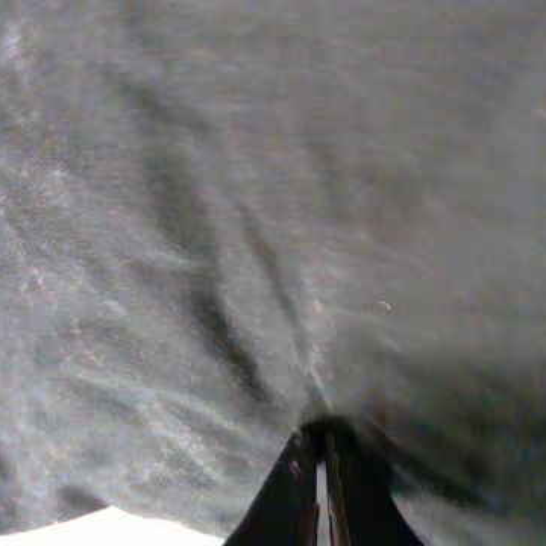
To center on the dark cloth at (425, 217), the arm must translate right.
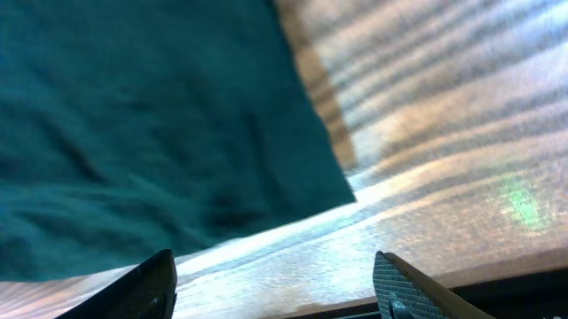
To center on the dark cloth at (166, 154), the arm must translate left.
